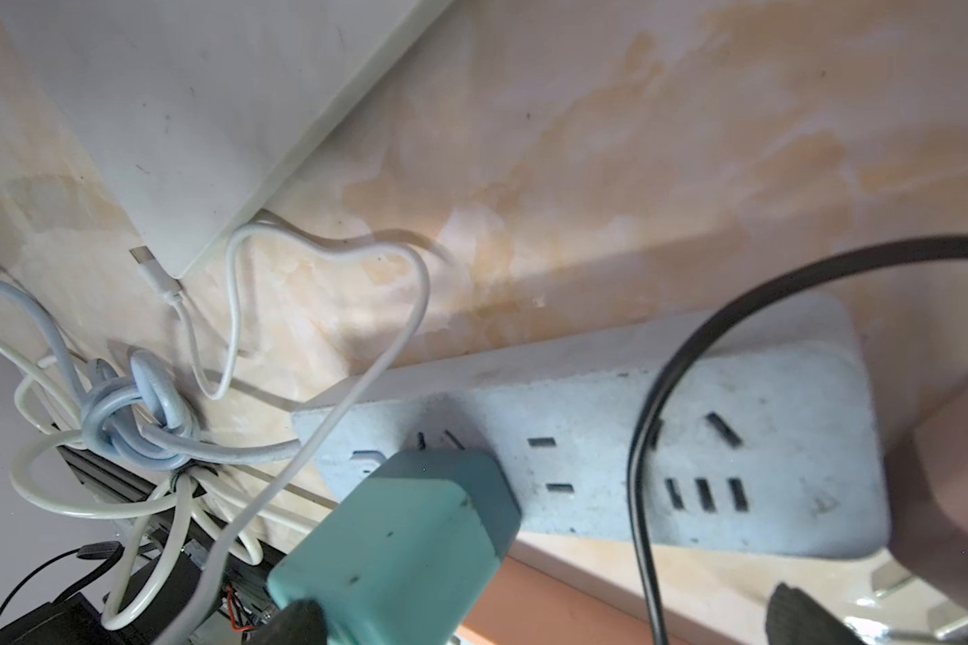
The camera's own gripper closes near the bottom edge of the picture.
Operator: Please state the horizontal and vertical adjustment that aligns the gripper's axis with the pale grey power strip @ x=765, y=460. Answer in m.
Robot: 0.041 m right, then 0.034 m up
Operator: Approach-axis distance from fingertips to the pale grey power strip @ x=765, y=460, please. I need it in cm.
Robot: about 0.9 cm
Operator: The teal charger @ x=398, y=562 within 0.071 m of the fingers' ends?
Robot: yep
